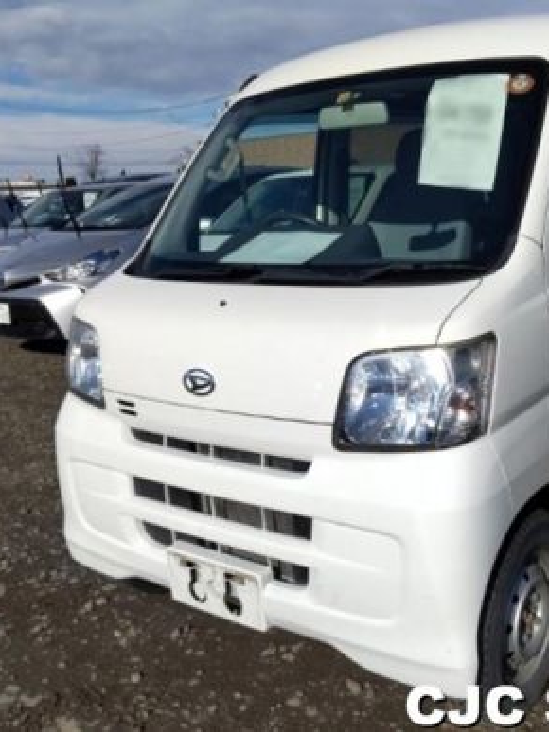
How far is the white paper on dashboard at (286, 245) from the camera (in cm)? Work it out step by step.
Edge pixels: (219, 261), (340, 233)
True size ≈ 40.3 cm
Size in pixels = sqrt((340 - 219)^2 + (261 - 233)^2) = 124 px
Focal length ≈ 780 px
Depth = focal length * true size / size in pixels = 780 * 40.3 / 124 = 253.5 cm
